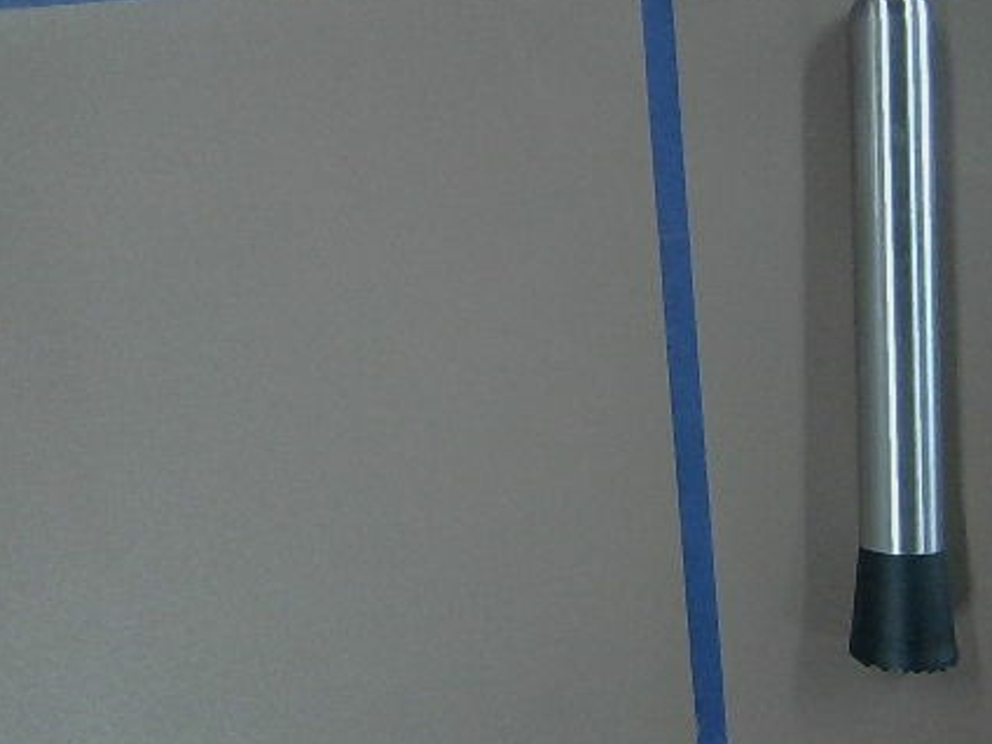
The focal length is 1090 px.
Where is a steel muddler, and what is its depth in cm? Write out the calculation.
Location: (904, 347)
Endpoints: (857, 328), (944, 328)
Size in pixels = 944 - 857 = 87 px
Real size ≈ 2.6 cm
Distance = focal length × real size / size in pixels = 1090 × 2.6 / 87 = 32.6 cm
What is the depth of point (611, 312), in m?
0.351
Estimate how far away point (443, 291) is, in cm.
35.0
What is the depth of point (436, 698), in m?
0.358
